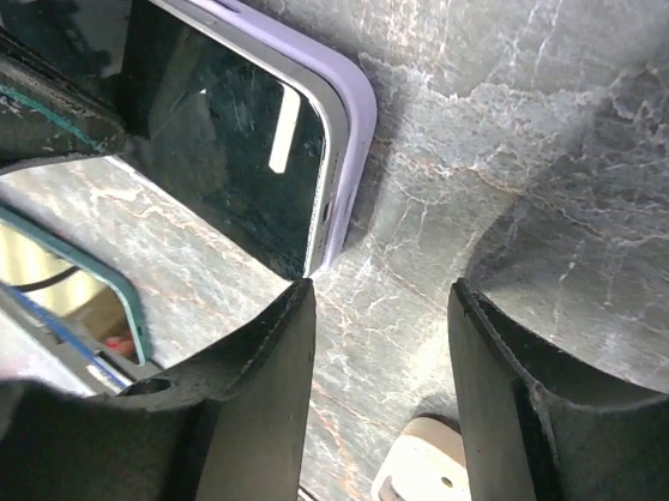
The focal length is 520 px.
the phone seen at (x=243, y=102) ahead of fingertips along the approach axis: 3.2 cm
